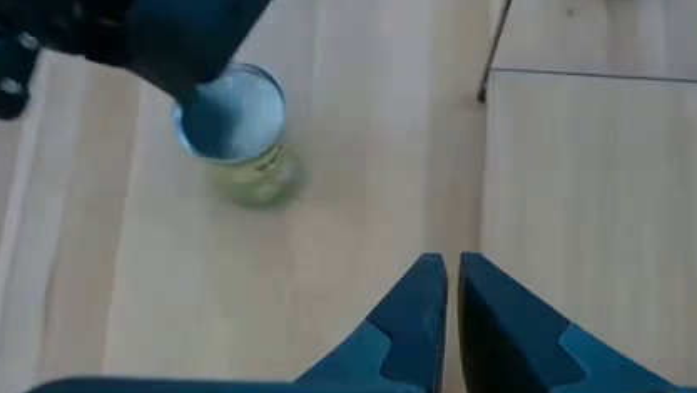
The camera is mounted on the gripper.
Measured from the camera, the farther of the surface at (330, 136) and the raised shelf board at (627, 211) is the surface at (330, 136).
The estimated distance from the surface at (119, 223) to the raised shelf board at (627, 211) is 37.2 centimeters.
The distance from the camera to the surface at (500, 156) is 36.1 centimeters.
The distance of the surface at (437, 129) from the surface at (330, 136) is about 8.4 centimeters.
The surface at (381, 253) and the surface at (525, 131) sit about 13.7 centimeters from each other.
